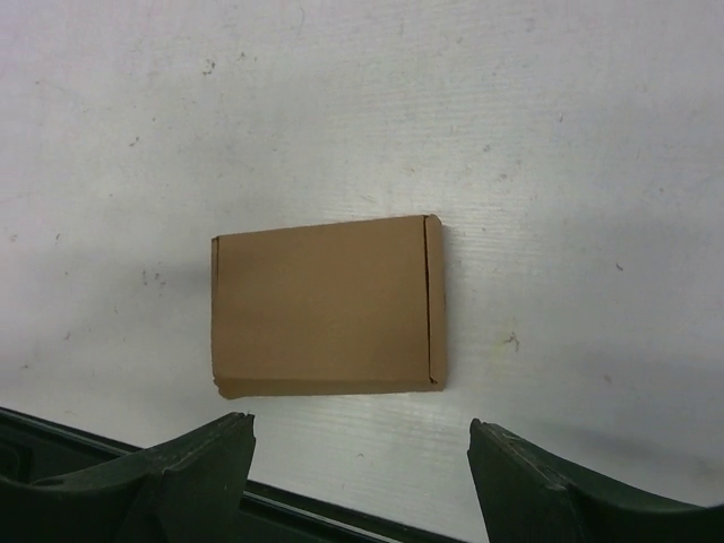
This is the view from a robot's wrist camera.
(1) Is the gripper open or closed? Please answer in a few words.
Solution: The gripper is open.
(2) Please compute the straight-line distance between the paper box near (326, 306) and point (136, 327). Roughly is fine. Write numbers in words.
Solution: Sixteen centimetres.
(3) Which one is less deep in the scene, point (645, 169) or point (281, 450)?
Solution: Point (645, 169).
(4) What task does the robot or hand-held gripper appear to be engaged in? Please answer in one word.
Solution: Grasping
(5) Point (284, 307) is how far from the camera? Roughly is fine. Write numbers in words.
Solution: Twenty-three centimetres.
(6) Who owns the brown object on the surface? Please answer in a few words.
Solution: The photo cannot show that.
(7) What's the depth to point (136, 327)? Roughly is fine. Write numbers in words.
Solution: Thirty-one centimetres.
